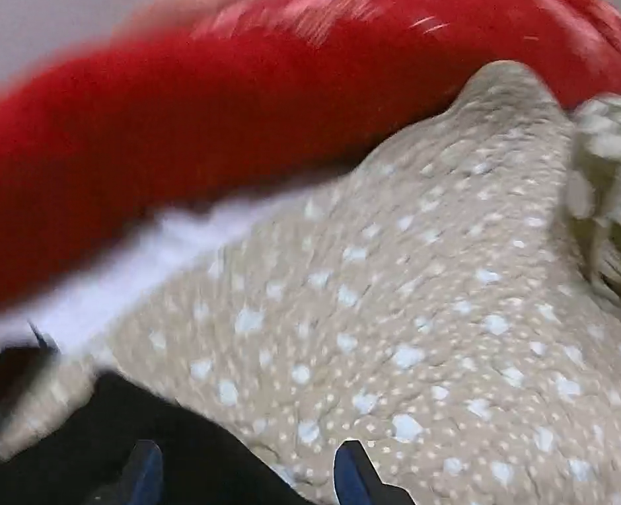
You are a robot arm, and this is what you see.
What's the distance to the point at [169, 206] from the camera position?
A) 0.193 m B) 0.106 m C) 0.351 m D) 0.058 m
C)
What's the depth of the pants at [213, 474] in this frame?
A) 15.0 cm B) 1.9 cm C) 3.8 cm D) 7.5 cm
A)
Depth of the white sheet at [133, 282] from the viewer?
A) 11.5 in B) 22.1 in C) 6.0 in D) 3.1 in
A)
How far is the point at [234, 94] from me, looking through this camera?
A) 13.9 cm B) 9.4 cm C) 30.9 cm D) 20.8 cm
C)
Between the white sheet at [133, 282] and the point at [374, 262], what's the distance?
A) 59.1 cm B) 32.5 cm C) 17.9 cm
C)
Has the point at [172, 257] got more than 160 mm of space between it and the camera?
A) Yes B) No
A)
